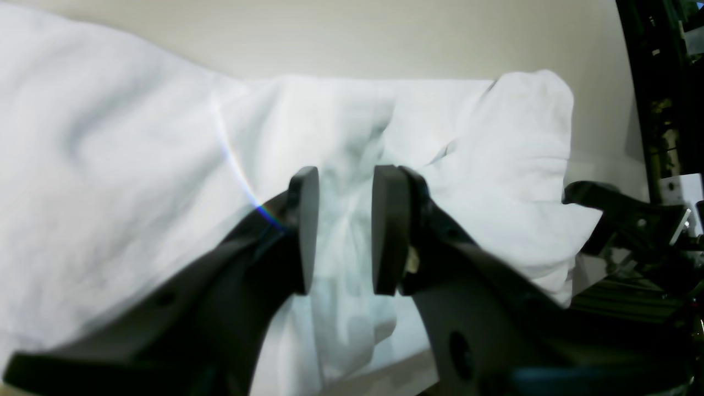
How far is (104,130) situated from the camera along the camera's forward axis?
0.150 m

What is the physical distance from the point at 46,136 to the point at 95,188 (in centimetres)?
3.1

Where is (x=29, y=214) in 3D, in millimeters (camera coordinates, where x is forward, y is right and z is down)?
(132, -148, 6)

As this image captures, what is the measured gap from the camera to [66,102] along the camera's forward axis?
5.57 inches

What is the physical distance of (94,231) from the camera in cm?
14.1

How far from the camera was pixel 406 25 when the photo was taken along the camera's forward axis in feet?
0.840

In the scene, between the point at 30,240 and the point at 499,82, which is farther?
the point at 499,82

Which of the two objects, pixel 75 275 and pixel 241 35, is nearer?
pixel 75 275

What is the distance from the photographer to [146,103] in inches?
6.38

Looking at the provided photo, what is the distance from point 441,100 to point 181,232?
221mm

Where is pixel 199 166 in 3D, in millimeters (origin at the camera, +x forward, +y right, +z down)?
(167, -89, -20)

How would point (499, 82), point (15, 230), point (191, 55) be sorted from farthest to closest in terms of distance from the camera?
point (499, 82), point (191, 55), point (15, 230)

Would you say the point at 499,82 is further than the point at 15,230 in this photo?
Yes

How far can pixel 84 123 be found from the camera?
0.476 feet

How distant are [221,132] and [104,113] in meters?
0.055

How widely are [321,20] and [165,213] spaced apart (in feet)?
0.569

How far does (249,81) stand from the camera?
0.192 metres

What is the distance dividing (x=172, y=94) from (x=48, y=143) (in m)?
0.061

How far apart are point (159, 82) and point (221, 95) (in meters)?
0.032

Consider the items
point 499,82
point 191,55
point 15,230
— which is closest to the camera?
point 15,230

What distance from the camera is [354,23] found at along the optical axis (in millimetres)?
235

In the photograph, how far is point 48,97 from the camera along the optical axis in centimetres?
13.9

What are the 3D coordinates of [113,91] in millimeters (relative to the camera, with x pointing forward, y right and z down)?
(152, -126, -57)
